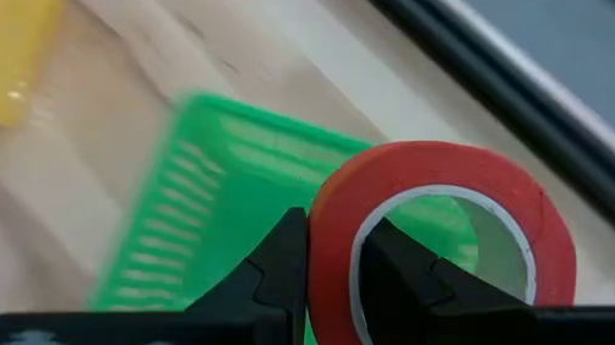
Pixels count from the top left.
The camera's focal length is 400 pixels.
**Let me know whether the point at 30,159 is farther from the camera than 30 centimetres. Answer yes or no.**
no

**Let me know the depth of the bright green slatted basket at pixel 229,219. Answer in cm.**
20.6 centimetres

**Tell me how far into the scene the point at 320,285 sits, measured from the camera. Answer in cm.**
8.8 centimetres

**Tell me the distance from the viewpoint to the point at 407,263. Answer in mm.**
74 millimetres

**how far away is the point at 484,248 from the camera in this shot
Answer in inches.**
4.3 inches

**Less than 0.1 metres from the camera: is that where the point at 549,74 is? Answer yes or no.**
no

